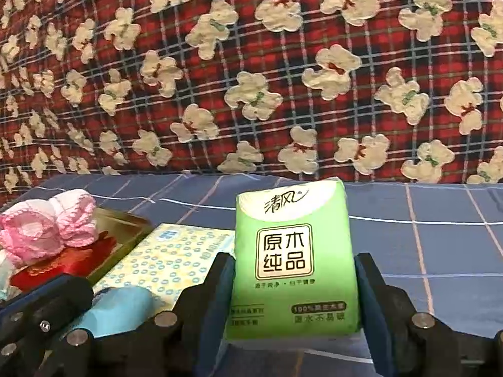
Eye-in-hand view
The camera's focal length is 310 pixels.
Input: How wide is the green tissue pack, for grasping purposes, in centimeters?
Output: 4.4 centimeters
Input: If you measured from the camera, would the green tissue pack or the gold tin tray be closer?
Output: The green tissue pack
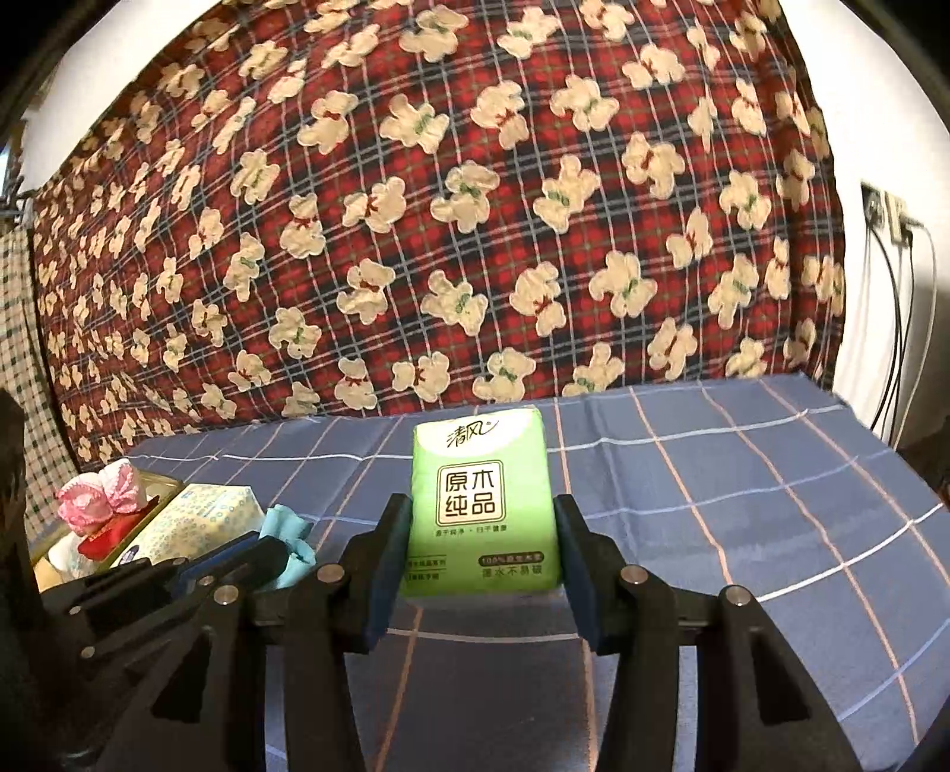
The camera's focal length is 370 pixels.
Input: If you measured from the camera, would the yellow tissue box or the turquoise cloth be closer?
Output: The turquoise cloth
